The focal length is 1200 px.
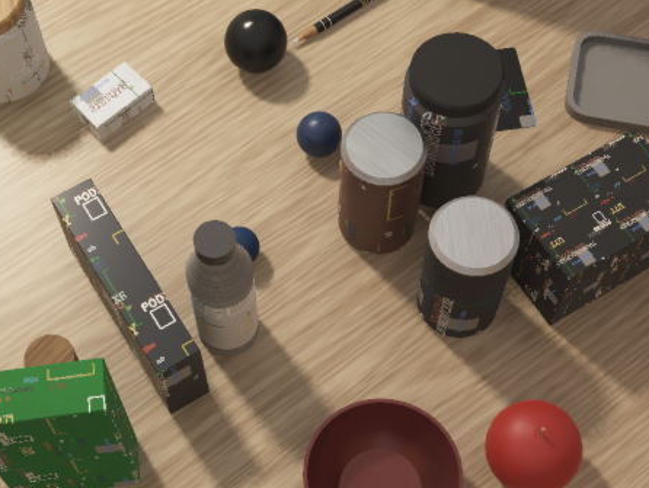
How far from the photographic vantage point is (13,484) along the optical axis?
87.4cm

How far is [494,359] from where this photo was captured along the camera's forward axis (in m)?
0.967

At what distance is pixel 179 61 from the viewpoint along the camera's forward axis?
110.1 cm

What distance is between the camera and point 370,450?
926 mm

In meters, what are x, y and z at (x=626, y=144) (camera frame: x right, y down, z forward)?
(0.237, -0.078, 0.959)

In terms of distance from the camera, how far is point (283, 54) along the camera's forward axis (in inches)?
42.15

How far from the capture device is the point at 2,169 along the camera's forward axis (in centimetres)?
104.6

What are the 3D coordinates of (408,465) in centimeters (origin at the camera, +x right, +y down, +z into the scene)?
(6.4, 17.0, 92.1)

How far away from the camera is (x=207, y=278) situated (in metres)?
0.858

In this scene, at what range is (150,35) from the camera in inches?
43.87

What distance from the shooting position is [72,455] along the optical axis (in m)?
0.835
